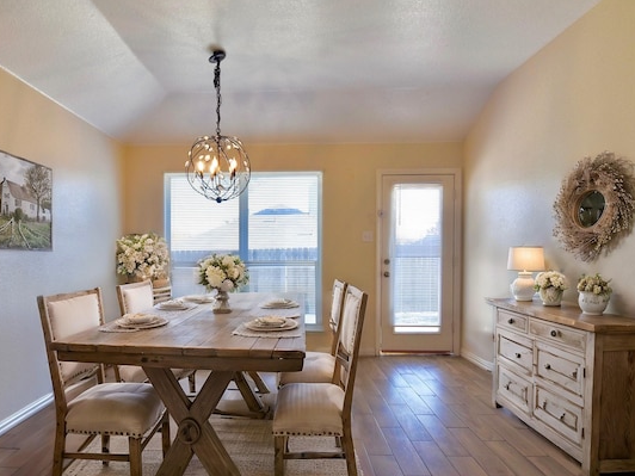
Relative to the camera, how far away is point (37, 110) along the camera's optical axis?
2679mm

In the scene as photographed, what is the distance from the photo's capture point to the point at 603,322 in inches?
82.4

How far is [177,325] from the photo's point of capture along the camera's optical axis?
1993mm

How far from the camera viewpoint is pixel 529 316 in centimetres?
257

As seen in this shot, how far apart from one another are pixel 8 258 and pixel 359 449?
262 cm

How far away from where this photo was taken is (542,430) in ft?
8.00

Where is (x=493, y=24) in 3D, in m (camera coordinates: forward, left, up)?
(2.72, -1.26, 1.54)

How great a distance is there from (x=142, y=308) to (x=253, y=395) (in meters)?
1.01

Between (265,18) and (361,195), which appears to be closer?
(265,18)

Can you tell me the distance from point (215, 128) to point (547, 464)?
3987 mm

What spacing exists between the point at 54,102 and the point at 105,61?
22.0 inches

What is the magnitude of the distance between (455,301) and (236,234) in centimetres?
264

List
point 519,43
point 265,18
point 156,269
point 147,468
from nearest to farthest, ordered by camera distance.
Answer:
1. point 147,468
2. point 265,18
3. point 519,43
4. point 156,269

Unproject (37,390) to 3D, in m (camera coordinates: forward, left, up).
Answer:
(2.69, 2.11, -1.15)

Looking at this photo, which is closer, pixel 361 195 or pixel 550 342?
pixel 550 342

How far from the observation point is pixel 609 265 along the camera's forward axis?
8.01 ft

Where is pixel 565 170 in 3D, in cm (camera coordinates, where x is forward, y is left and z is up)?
(281, -180, 50)

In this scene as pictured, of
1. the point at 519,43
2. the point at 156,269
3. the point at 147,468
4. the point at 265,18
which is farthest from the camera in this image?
the point at 156,269

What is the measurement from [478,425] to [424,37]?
112 inches

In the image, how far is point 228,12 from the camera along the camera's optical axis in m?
2.44

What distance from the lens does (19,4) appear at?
204cm

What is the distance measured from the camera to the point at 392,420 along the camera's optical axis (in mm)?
2688
